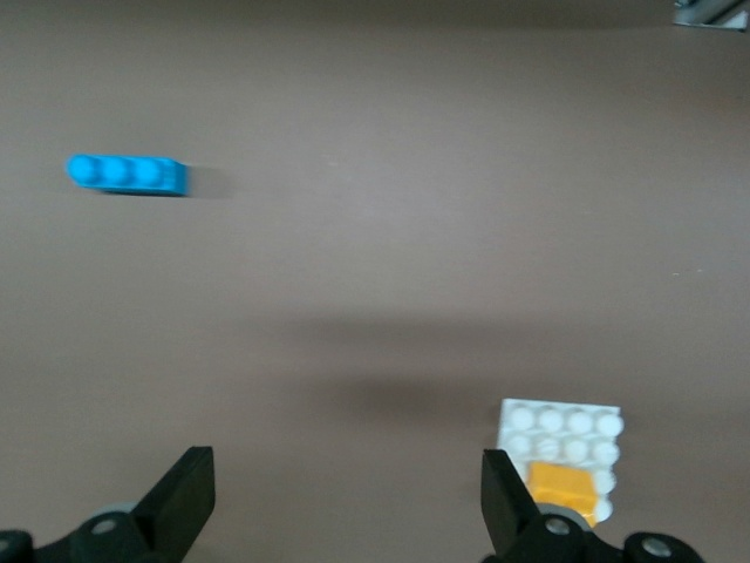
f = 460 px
The approach depth from the fingertips to the yellow block at 560,486 is about 11.1 inches.
The approach depth from the fingertips to the blue brick at 108,173 is about 11.4 inches.
The gripper's vertical error to the blue brick at 108,173, expressed in its own frame, is 5.8 inches up.
In this camera frame, the fingers aim at the yellow block at 560,486 once they move down.
In the photo, the blue brick at 108,173 is found to the left of the gripper.
Horizontally, the yellow block at 560,486 is offset from the gripper to the right.
